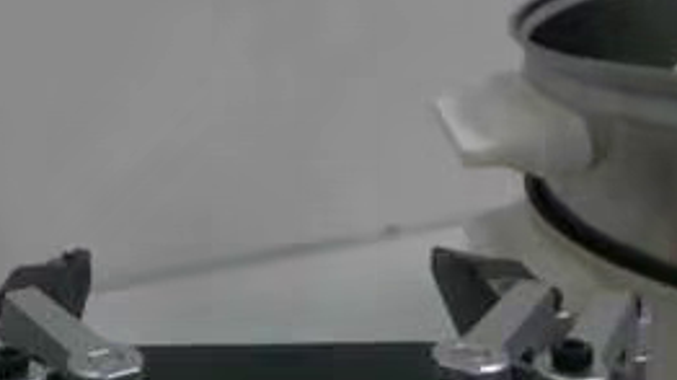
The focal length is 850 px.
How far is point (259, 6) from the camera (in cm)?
67.4
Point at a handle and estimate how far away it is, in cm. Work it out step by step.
Pixel: (512, 130)
Edges: (461, 156), (568, 109)
Apparent size = √((568 - 461)² + (156 - 109)²) = 117 px
Actual size ≈ 4.2 cm
Depth = focal length × actual size / apparent size = 850 × 4.2 / 117 = 30.5 cm
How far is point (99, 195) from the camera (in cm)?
71.0
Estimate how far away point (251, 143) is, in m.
0.70
